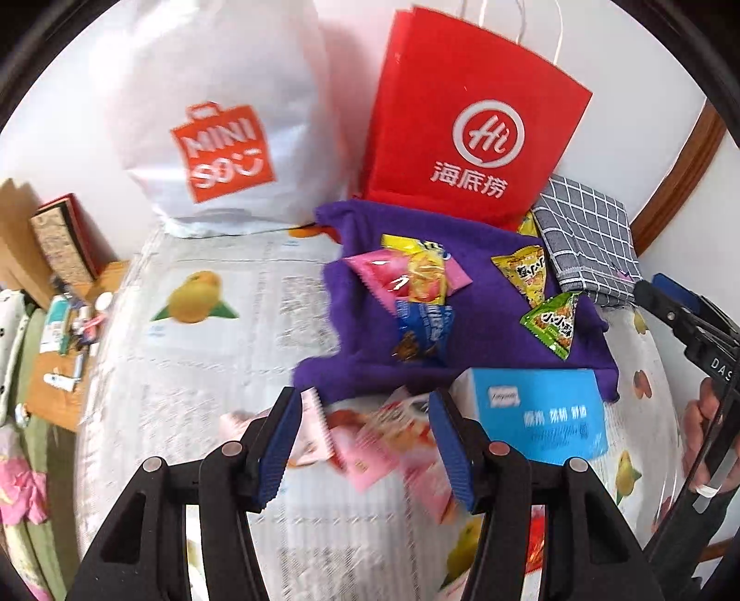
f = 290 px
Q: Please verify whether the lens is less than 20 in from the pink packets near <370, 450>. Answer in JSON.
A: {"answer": true}
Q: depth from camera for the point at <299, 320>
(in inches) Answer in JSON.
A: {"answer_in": 9.8}
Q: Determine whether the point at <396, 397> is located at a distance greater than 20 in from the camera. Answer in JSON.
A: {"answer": false}
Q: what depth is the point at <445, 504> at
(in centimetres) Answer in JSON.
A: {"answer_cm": 12.9}
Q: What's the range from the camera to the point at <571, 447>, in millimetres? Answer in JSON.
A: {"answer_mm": 161}
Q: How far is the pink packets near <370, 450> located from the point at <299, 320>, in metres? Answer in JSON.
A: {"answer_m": 0.129}
